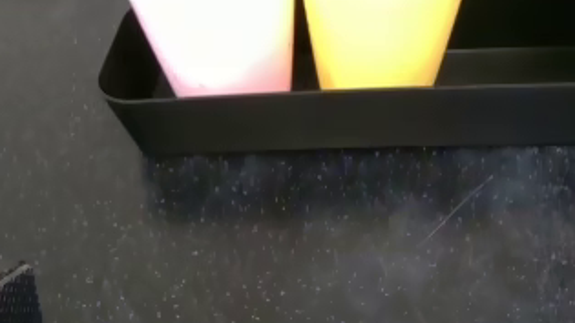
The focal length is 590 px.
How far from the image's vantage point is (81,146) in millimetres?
308

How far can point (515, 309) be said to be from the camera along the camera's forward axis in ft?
0.75

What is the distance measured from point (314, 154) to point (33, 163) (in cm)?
14.4

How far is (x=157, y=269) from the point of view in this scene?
25.5 cm

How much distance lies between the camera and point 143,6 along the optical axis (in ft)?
0.79

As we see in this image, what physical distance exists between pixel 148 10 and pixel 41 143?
0.382 ft

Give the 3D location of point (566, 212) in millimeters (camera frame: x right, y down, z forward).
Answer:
(120, 22, 255)

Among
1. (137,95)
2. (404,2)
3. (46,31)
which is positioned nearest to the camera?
(404,2)

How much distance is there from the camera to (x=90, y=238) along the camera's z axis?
268mm

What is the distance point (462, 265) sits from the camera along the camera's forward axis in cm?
24.3

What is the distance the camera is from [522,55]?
0.32 metres

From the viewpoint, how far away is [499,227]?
0.832 feet

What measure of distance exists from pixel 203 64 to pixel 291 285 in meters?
0.10

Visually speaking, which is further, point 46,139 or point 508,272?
point 46,139

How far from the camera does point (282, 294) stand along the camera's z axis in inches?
9.52

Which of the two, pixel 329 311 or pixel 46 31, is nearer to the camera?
pixel 329 311

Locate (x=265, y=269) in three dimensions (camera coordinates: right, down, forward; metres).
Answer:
(-0.009, 0.045, 0.250)

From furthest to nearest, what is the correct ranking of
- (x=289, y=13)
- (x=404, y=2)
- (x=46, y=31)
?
1. (x=46, y=31)
2. (x=289, y=13)
3. (x=404, y=2)

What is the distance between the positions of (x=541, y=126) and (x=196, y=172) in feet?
0.53

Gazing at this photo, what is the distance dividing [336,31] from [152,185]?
0.11 metres

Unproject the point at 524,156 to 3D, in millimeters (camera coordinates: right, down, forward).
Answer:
(112, -3, 277)

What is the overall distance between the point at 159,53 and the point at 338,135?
0.296 ft

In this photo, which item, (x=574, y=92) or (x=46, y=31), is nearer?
(x=574, y=92)
